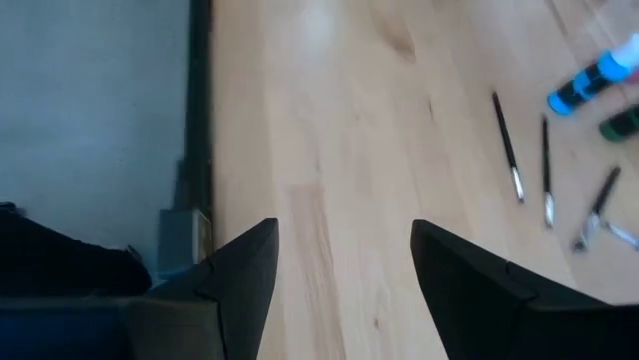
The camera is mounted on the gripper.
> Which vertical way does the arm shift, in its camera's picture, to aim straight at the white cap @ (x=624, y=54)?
Up.
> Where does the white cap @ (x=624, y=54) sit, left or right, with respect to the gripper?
Right.
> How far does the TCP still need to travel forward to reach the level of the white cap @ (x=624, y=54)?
0.246m.
